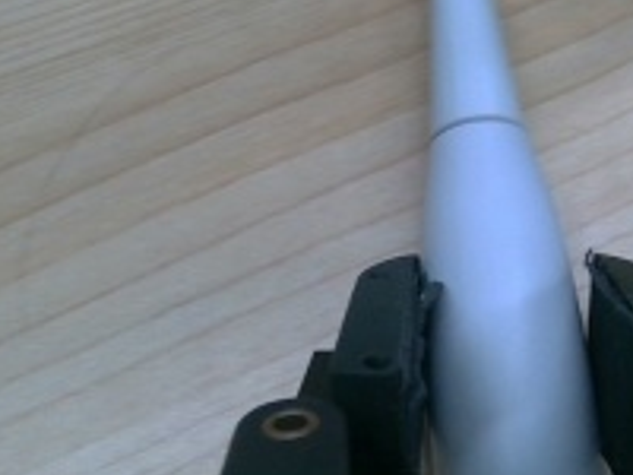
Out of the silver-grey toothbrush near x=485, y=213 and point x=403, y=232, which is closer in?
the silver-grey toothbrush near x=485, y=213
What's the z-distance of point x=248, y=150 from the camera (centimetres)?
approx. 13.1 centimetres
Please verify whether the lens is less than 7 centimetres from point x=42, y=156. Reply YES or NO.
NO
